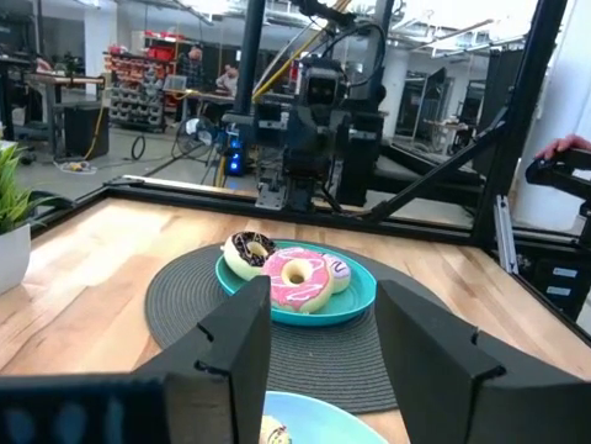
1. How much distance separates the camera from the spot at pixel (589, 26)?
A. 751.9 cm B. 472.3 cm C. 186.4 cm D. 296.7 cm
D
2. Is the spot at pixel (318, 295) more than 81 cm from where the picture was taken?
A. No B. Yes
A
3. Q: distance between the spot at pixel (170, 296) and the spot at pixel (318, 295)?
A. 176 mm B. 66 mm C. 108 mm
A
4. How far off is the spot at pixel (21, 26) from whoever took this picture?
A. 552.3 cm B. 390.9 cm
B
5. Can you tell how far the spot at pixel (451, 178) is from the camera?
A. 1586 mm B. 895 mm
B
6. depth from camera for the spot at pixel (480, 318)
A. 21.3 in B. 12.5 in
A
